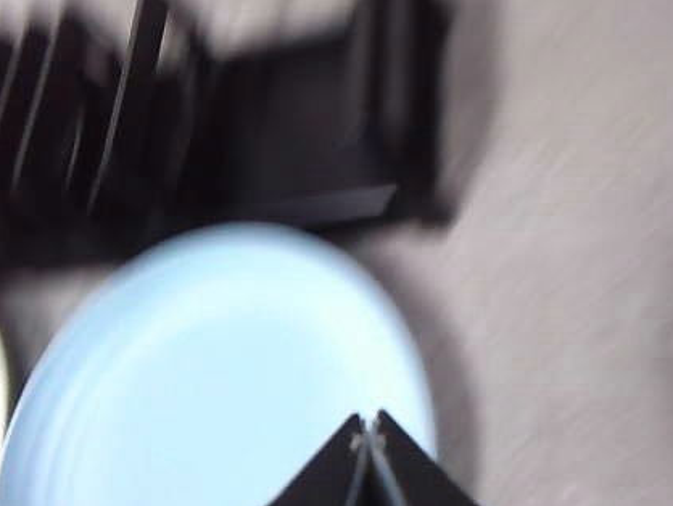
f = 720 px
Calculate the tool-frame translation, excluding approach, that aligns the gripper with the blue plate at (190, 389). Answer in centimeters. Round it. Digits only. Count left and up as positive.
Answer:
(8, -9)
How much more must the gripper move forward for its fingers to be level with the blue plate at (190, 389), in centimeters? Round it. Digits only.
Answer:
17
